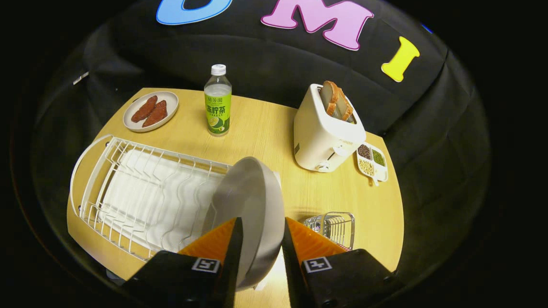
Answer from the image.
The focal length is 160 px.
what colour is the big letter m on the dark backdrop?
pink
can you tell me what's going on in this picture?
a gripper is at a white dish, with a dish rack, a bottle, a toaster with bread and a plate of brown food on a wood-coloured table.
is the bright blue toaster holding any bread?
yes, but the toaster is white, not blue
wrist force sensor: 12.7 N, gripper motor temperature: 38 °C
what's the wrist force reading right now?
12.7 N
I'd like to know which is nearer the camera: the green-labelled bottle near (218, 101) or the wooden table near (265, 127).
The green-labelled bottle
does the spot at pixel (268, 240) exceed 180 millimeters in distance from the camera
No
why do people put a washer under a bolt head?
it spreads the load so the bolt doesn't dig into or damage the surface.
